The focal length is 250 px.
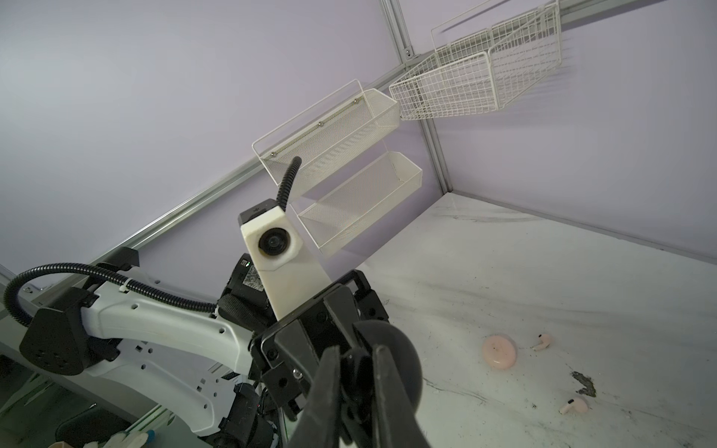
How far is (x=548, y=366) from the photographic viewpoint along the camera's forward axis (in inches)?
14.95

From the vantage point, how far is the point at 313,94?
2.090ft

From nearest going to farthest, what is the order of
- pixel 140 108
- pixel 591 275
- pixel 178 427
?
pixel 591 275 → pixel 140 108 → pixel 178 427

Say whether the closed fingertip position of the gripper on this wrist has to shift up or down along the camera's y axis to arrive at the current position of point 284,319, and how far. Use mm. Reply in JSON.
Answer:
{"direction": "down", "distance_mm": 21}

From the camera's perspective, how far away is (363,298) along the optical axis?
8.10 inches

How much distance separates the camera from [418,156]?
0.83 metres

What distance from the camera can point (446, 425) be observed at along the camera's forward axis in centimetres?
38.2

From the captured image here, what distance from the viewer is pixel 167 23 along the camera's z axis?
49.4cm

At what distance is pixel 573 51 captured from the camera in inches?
15.80

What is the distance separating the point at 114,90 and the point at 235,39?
0.25 meters

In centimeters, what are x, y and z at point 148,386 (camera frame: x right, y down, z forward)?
(-27.7, 21.1, 33.8)

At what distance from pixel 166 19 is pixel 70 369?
0.57 m

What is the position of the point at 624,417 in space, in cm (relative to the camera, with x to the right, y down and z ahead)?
(33.3, 22.8, 30.8)

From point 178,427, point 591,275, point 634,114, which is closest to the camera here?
point 634,114

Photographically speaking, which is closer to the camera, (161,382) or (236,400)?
(161,382)

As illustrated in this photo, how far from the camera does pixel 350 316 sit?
0.16 metres

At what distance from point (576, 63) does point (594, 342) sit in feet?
1.35

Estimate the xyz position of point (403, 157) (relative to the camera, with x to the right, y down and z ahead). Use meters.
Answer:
(0.133, -0.155, 0.680)

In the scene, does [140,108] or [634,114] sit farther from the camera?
[140,108]

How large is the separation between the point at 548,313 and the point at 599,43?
0.40 meters

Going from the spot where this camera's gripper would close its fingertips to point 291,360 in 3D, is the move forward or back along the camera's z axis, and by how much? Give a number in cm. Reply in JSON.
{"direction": "forward", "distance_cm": 5.7}

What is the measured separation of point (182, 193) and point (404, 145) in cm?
61.9

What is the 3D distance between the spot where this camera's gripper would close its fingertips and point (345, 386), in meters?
0.009

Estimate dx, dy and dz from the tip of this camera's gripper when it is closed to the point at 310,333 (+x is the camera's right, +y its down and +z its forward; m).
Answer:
(-0.032, 0.027, 0.087)

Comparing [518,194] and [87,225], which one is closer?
[87,225]

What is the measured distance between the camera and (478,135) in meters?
0.66

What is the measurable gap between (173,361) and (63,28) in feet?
1.88
